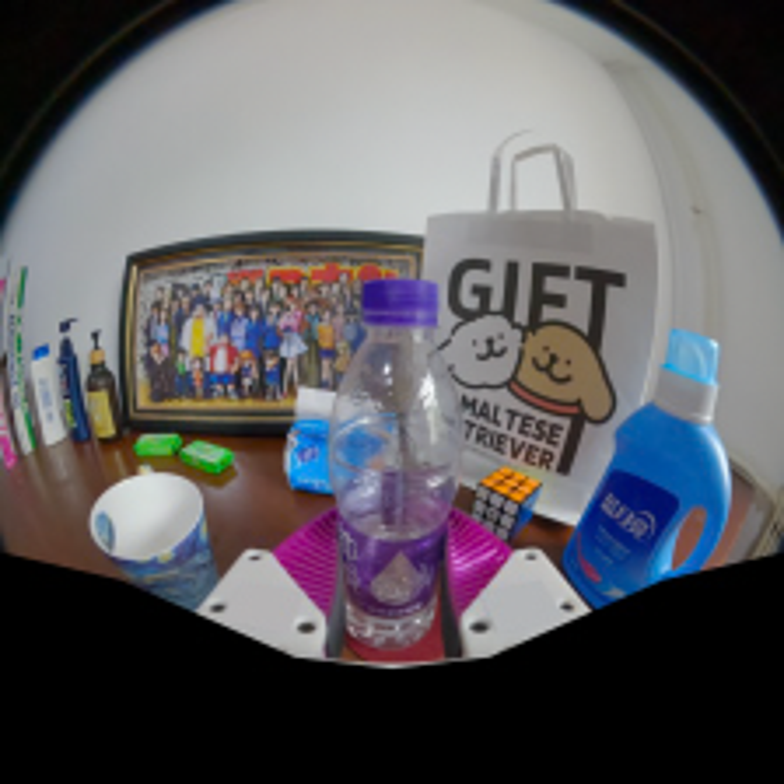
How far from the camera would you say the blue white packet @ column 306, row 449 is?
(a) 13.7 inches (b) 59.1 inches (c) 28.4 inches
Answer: a
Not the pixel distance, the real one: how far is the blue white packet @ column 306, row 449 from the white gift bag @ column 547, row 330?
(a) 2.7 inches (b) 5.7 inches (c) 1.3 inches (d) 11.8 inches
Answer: d
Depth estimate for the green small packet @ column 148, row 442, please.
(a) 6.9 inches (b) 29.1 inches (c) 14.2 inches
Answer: c
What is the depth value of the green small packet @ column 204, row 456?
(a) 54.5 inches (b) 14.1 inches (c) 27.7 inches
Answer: b
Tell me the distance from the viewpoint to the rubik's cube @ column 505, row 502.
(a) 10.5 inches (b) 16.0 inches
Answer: a
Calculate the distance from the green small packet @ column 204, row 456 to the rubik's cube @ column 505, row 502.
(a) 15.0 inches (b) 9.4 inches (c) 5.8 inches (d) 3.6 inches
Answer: a
